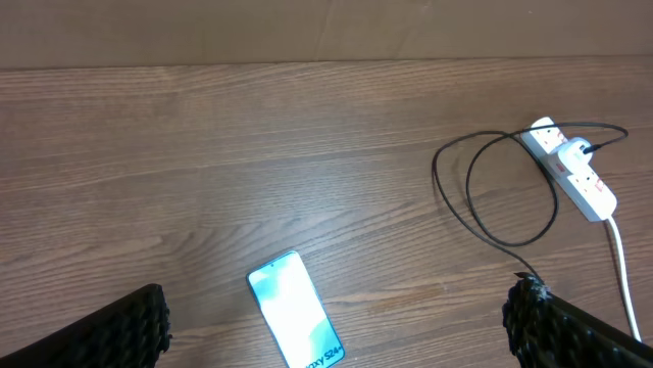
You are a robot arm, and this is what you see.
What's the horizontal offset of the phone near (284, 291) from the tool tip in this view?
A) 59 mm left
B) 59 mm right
A)
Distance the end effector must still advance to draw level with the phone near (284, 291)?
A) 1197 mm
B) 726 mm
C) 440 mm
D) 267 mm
D)
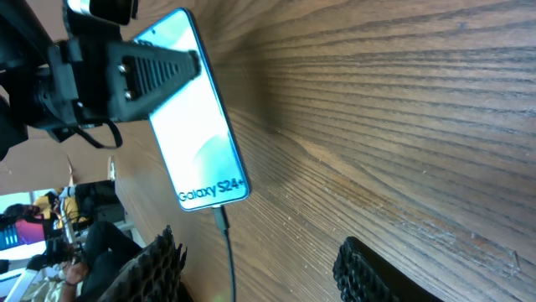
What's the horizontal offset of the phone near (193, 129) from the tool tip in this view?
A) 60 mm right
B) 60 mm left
B)
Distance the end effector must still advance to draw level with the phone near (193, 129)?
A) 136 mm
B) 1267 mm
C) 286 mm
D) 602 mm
A)
